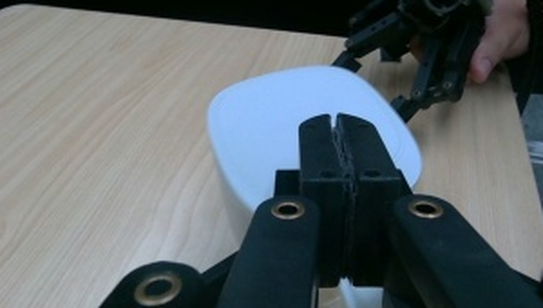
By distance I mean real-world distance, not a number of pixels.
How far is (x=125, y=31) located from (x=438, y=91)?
35.1cm

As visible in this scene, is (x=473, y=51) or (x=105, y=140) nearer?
(x=473, y=51)

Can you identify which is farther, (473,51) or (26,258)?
(473,51)

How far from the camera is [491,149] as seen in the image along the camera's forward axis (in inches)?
11.69

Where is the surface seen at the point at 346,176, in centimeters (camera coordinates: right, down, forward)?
(1.8, 0.5, 9.0)

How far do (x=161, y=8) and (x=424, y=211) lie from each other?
705 millimetres

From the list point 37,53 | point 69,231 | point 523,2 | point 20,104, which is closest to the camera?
point 69,231

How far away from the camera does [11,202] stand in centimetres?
28.5

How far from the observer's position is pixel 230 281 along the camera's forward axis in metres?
0.060

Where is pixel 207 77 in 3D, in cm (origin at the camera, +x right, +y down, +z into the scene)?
(-6.2, -7.5, 39.0)

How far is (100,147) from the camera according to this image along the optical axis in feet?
1.056

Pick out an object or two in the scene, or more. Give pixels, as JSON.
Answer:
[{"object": "white jug", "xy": [285, 122]}]

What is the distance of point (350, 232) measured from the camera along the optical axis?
87mm

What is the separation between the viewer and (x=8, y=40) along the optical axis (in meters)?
0.450

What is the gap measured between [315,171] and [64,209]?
245 millimetres

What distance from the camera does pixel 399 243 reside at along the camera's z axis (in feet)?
0.237

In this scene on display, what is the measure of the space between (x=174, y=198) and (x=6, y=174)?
0.426 feet

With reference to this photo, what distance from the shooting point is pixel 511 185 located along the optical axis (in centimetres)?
27.0
